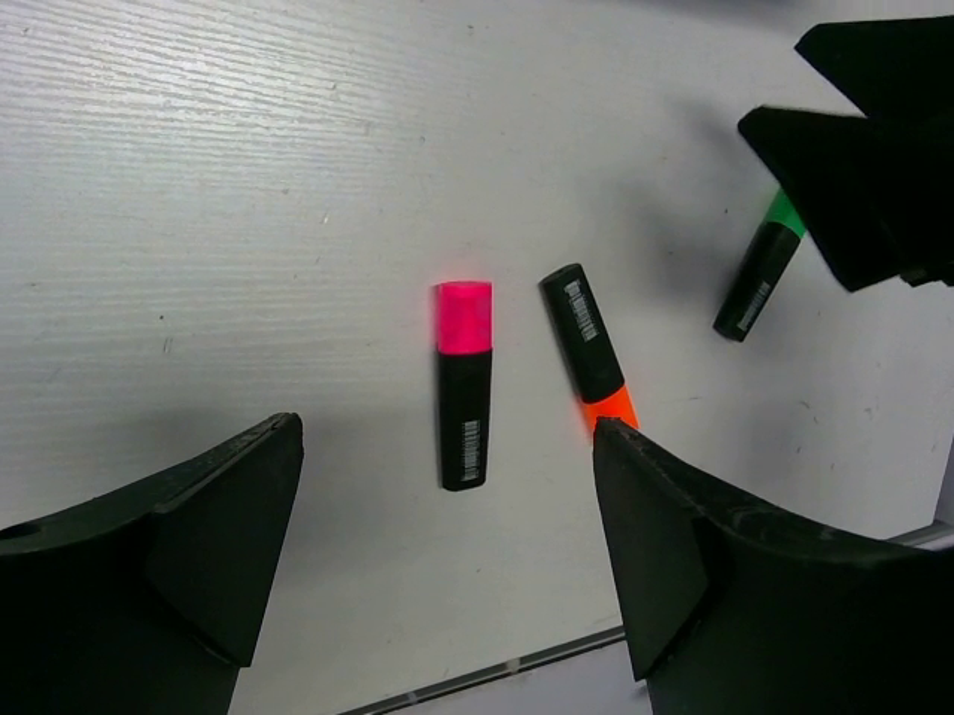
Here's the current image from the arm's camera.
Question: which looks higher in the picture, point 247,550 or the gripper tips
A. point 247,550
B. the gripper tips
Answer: B. the gripper tips

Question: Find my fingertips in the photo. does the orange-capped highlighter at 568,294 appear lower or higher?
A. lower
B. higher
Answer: B. higher

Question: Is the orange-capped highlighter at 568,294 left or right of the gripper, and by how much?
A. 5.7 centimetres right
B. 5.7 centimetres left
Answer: A. 5.7 centimetres right

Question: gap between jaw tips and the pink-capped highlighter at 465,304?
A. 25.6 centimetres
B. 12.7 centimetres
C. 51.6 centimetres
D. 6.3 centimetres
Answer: B. 12.7 centimetres

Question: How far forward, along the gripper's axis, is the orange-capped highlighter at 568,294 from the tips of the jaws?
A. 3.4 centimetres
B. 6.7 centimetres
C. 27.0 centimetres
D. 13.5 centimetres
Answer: D. 13.5 centimetres

